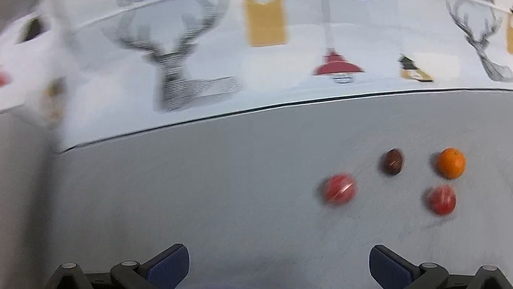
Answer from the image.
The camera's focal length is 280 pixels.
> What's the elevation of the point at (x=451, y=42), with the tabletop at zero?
Its height is 29 millimeters.
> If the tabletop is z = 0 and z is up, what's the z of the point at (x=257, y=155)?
Its height is 0 millimeters.
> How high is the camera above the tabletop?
It's 253 millimeters up.
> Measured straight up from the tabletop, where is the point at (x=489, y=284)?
Its height is 169 millimeters.
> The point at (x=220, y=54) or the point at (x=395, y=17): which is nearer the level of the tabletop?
The point at (x=220, y=54) is lower.
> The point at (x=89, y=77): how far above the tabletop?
Its height is 39 millimeters.
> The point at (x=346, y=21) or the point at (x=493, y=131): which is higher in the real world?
It's the point at (x=346, y=21).
